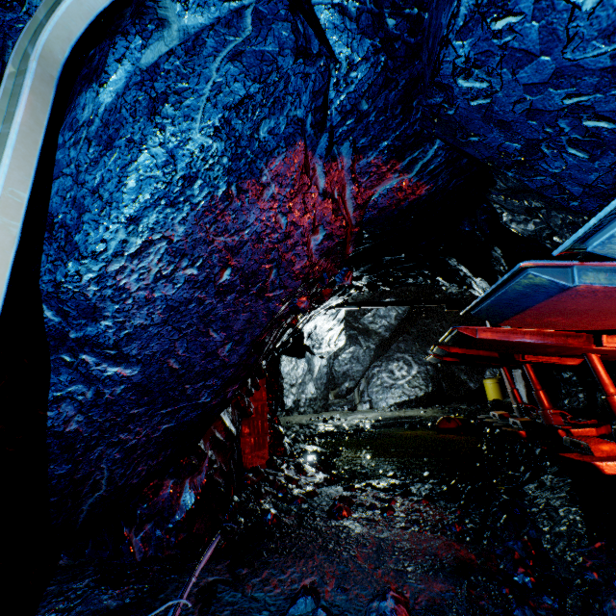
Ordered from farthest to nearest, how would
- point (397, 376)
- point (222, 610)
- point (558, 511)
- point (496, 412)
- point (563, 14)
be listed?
point (397, 376), point (496, 412), point (558, 511), point (222, 610), point (563, 14)

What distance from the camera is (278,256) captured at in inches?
90.1

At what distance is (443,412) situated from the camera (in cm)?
1344

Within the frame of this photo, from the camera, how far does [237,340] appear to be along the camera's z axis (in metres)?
2.55

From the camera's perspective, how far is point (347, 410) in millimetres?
16031

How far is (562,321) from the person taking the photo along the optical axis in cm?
331

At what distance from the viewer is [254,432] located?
5.89 metres

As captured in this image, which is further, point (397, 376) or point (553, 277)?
point (397, 376)

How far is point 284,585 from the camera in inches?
100

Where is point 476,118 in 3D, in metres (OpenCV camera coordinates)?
(0.75, -0.84, 1.36)

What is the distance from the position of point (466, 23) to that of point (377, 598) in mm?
3185

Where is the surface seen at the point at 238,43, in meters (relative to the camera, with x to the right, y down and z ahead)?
(-0.36, -1.35, 1.57)

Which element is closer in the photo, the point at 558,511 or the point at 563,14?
the point at 563,14

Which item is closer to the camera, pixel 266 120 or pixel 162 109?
pixel 162 109

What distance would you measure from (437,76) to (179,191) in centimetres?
132

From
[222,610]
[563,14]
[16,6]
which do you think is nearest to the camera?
[563,14]

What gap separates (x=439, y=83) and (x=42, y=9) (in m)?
2.01

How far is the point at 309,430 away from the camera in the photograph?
11016 millimetres

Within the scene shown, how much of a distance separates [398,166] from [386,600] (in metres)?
3.11

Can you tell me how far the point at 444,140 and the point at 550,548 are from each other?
3543mm

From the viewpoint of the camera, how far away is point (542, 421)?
7.76 meters

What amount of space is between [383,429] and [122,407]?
35.2 feet

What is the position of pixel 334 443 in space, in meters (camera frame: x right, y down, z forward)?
(0.81, 4.16, 9.48)
